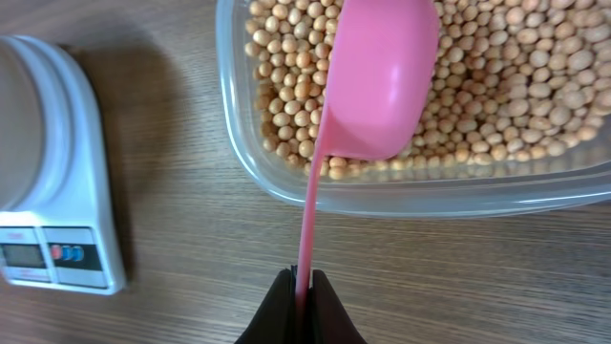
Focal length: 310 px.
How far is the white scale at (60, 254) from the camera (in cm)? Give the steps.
True size: about 20.6 cm
Edges: (63, 51), (63, 290)
Apparent size = 290 - 51 = 239 px
Depth = focal length * true size / apparent size = 310 * 20.6 / 239 = 26.7 cm
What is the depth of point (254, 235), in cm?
21.8
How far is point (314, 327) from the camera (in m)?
0.064
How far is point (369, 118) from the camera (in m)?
0.114
